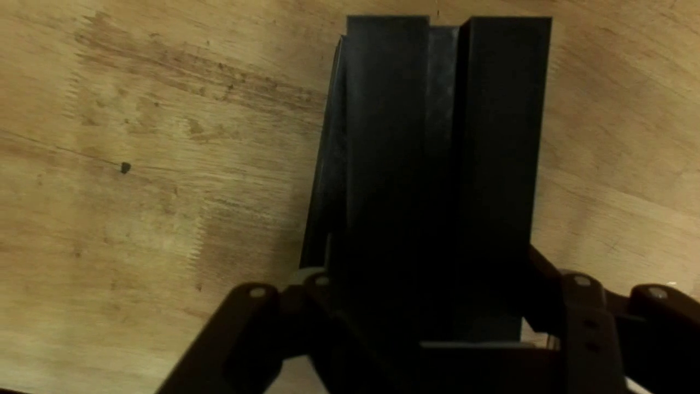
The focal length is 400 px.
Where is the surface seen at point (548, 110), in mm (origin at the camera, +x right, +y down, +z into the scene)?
(115, -52, 236)

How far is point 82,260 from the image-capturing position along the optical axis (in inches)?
8.93

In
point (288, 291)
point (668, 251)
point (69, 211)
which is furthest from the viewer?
point (668, 251)

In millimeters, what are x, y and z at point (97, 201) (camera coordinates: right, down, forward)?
(-140, 1, 221)

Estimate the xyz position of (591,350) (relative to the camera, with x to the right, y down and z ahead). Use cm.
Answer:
(5.1, 3.2, 8.6)

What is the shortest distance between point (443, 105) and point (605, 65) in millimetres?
156

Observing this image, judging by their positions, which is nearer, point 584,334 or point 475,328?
point 584,334

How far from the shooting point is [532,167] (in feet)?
0.453

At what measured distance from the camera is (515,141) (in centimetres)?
13.6

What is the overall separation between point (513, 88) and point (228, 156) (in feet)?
0.502

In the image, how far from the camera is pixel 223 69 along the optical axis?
21.5 centimetres

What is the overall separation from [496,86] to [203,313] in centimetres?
20.4

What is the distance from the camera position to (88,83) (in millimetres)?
209

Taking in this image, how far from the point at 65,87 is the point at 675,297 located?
10.69 inches

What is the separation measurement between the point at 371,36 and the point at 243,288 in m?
0.086

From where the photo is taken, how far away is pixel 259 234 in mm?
234

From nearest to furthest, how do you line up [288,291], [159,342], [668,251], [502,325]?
1. [288,291]
2. [502,325]
3. [159,342]
4. [668,251]

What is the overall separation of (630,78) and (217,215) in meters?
0.254

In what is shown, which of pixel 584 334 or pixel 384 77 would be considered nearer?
pixel 584 334

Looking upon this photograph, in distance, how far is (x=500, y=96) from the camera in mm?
131

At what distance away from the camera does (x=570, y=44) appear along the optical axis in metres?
0.230

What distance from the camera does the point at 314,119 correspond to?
22.5 centimetres

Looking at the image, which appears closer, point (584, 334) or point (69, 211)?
point (584, 334)
